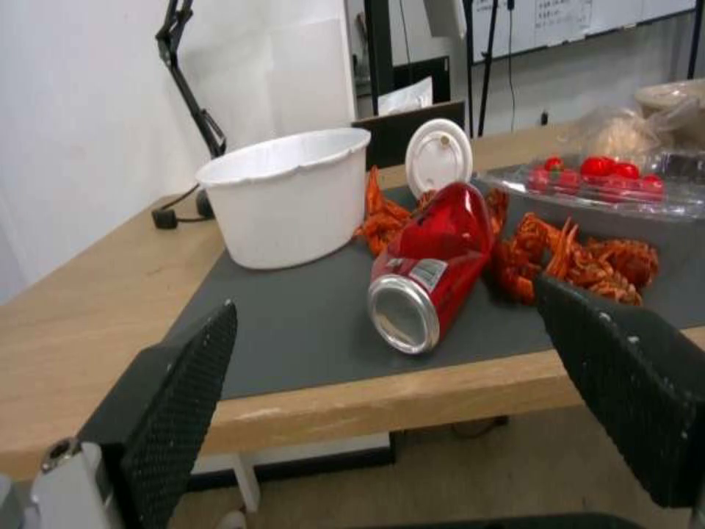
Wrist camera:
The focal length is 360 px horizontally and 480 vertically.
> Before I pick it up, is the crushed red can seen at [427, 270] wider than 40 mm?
Yes
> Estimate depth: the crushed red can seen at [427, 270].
Approximately 254 mm
